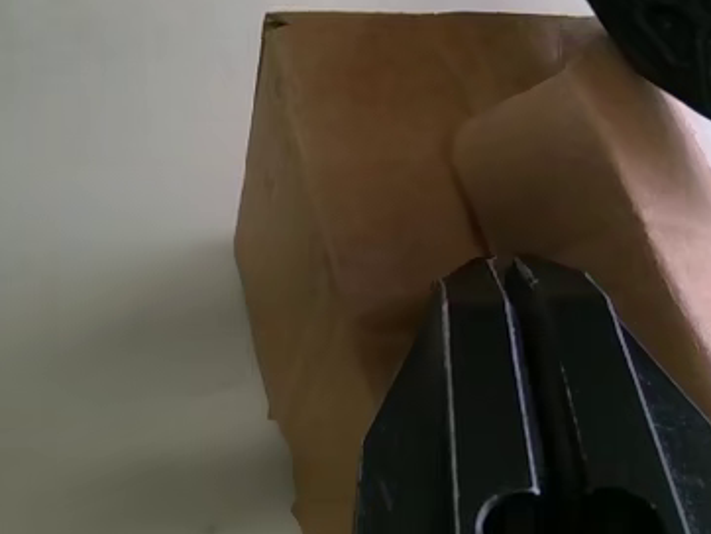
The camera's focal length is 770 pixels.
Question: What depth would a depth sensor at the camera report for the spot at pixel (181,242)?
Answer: 0.15 metres

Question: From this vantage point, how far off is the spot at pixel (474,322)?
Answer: 0.08 metres

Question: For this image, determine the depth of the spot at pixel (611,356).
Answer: 0.07 metres

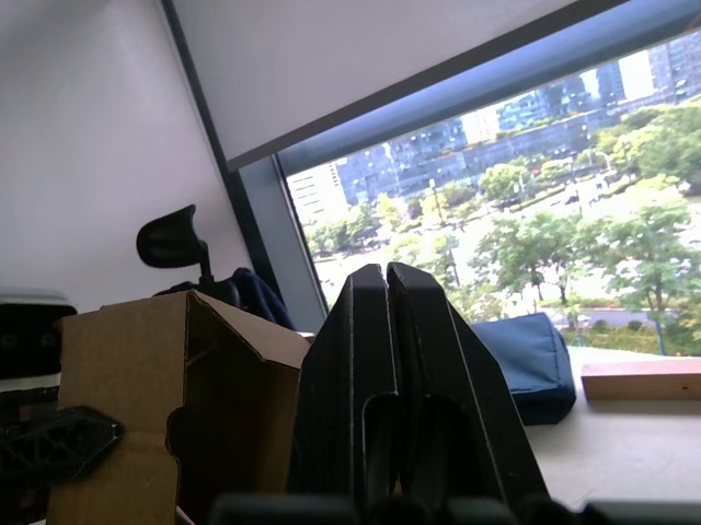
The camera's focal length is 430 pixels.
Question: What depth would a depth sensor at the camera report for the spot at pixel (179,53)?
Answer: 1.05 metres

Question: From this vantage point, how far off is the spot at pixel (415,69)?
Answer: 0.81 metres

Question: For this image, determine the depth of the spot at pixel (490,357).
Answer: 0.07 metres

